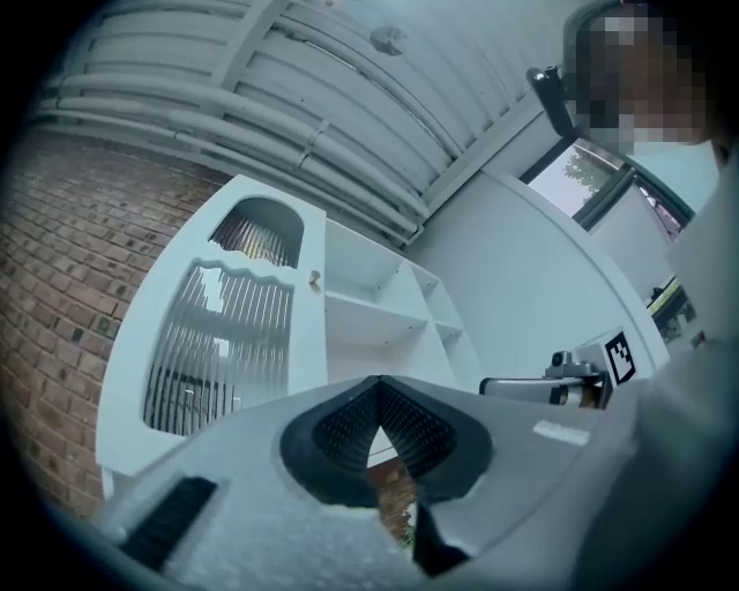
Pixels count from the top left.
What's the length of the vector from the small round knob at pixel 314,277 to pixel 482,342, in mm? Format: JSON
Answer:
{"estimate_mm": 1042}
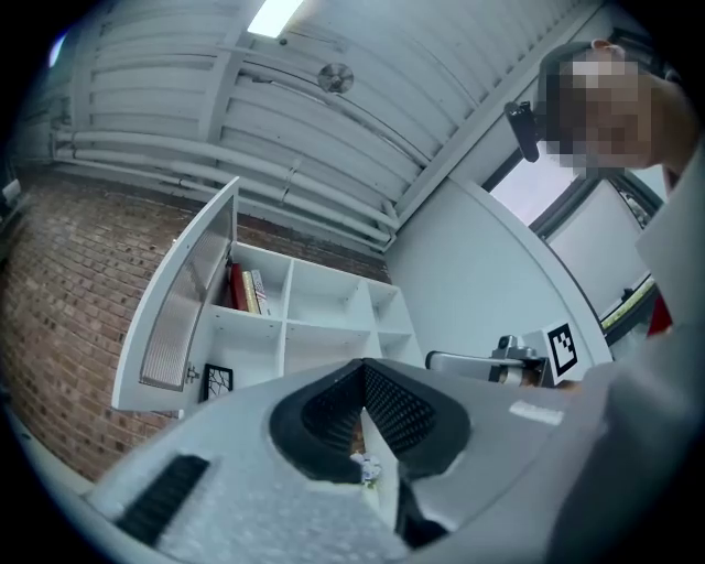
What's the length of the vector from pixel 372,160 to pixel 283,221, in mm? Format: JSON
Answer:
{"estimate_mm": 939}
